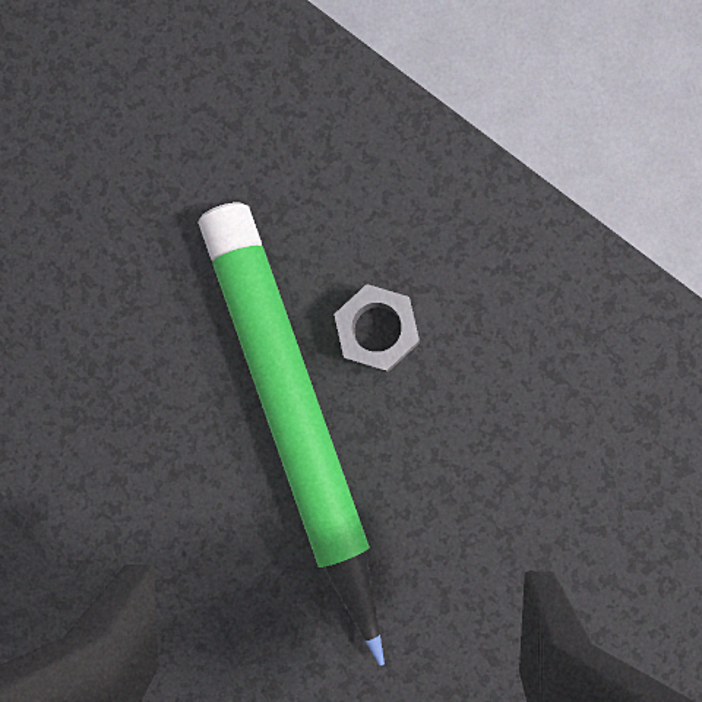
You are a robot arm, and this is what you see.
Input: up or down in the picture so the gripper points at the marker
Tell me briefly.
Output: Needs to go up.
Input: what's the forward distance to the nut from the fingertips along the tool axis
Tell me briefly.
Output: About 2 inches, forward only.
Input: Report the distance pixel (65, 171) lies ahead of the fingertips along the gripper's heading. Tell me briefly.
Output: Close to 3 inches.
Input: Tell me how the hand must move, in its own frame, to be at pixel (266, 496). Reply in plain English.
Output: 1 inch to the left, 0 inches up and 2 inches forward in the hand's frame.
